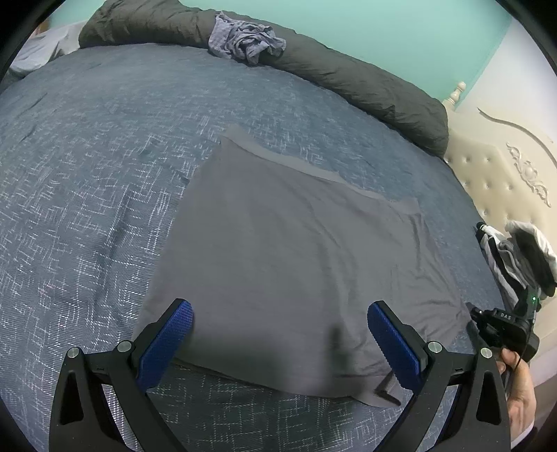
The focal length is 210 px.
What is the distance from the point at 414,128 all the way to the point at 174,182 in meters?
1.02

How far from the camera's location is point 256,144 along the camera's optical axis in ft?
0.80

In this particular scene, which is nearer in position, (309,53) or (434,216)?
(434,216)

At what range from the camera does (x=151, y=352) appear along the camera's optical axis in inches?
2.47

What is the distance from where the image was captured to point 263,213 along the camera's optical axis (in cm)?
18.5

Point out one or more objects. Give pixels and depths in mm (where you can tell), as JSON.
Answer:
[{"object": "dark grey duvet", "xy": [348, 80], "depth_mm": 639}, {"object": "mint-green wall", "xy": [383, 35]}, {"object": "plain grey garment", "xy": [296, 264], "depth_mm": 171}]

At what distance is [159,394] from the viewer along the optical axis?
82mm

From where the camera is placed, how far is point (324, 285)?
0.559ft

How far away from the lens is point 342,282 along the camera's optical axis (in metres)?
0.18

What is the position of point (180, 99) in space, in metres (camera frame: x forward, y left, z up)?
(0.247, 0.148, 0.203)

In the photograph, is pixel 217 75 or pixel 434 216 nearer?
pixel 217 75

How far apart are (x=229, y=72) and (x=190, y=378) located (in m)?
0.58

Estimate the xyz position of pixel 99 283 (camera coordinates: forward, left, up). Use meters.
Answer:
(0.098, 0.115, -0.030)

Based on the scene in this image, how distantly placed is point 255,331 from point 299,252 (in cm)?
7.6

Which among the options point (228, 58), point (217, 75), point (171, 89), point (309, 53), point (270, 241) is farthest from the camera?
point (309, 53)

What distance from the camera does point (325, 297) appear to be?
16.4 cm

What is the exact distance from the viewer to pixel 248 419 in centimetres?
9.2

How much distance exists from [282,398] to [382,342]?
0.243 feet
